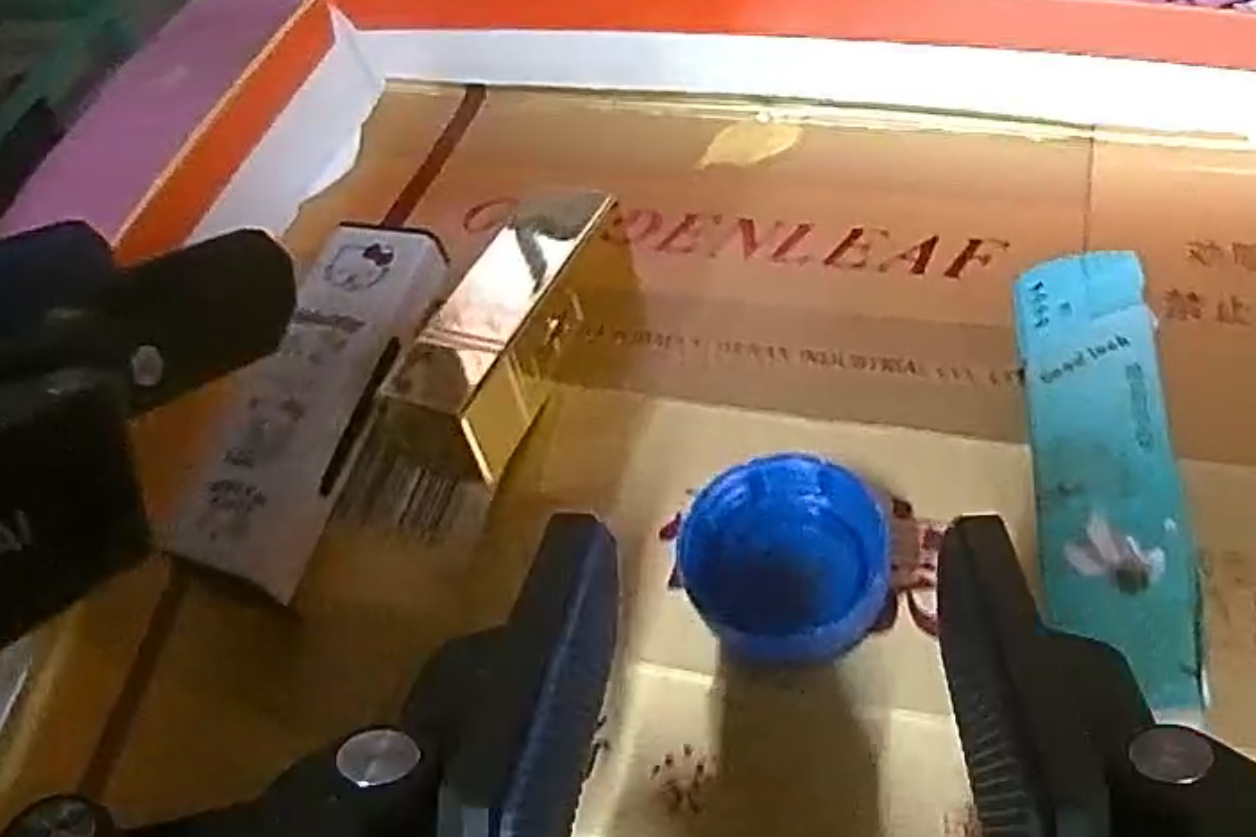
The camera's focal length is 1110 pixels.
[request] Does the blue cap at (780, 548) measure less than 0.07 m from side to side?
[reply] Yes.
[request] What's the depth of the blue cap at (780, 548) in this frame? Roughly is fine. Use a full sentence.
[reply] The depth of the blue cap at (780, 548) is 16 cm.
